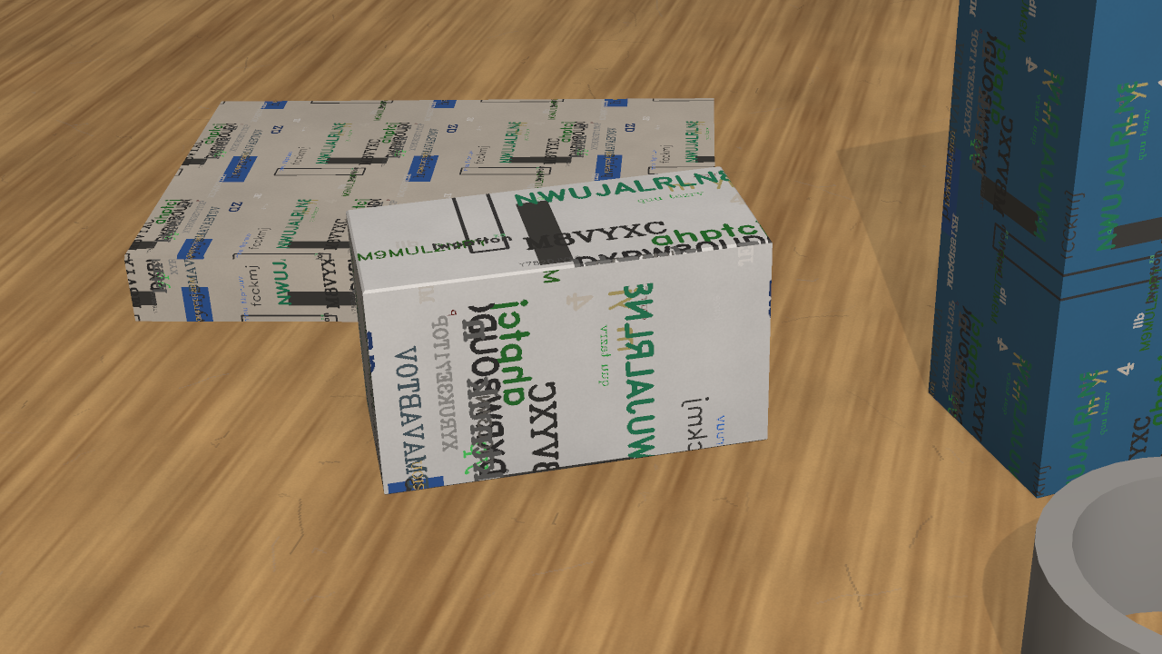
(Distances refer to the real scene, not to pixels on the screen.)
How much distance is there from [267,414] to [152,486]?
2.09 inches

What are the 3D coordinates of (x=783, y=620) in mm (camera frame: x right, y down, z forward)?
(59, 86, 504)

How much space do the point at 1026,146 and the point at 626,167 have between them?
22.9 cm

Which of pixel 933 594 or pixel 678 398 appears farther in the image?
pixel 678 398

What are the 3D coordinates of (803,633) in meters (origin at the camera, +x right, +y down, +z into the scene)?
(0.064, 0.088, 0.498)

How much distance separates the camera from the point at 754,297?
1.826ft

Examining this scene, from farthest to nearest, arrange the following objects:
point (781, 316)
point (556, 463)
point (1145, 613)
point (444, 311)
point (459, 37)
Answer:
point (459, 37) > point (781, 316) > point (556, 463) > point (444, 311) > point (1145, 613)

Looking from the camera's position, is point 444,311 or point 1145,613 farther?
point 444,311

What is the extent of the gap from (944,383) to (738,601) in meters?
0.130

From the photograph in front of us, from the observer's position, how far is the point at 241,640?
1.652ft

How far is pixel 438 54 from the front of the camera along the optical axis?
3.001 ft

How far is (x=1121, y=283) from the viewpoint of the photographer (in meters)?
0.520

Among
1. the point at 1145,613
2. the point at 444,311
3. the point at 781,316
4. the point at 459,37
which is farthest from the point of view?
the point at 459,37

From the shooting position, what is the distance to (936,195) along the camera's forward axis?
746 mm

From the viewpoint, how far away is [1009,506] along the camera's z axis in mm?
549

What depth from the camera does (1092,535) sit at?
0.476 metres

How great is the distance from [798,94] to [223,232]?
312mm

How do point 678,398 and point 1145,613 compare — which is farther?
point 678,398

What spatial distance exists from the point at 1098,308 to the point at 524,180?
0.865ft

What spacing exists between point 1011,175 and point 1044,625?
0.148 metres

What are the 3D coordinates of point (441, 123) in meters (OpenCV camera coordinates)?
(-0.061, -0.089, 0.760)

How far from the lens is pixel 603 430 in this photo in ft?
1.868

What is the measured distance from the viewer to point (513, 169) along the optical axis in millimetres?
716
